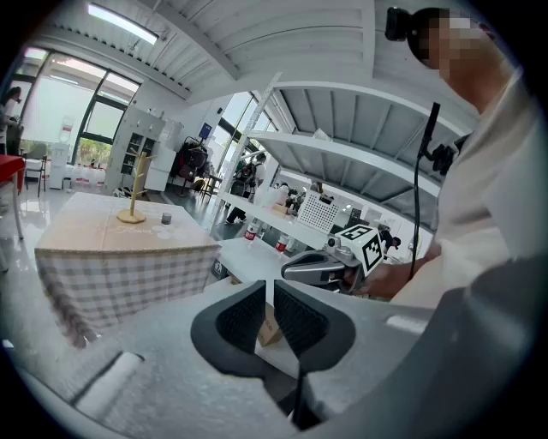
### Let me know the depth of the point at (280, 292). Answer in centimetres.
9.3 centimetres.

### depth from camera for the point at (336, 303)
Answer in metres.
0.066 metres.

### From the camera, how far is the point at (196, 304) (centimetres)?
6.2 centimetres.

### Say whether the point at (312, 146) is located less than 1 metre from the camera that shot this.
Yes.

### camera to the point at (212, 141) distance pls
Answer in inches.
142.2 inches.

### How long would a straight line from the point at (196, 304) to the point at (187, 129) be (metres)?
4.149 metres.

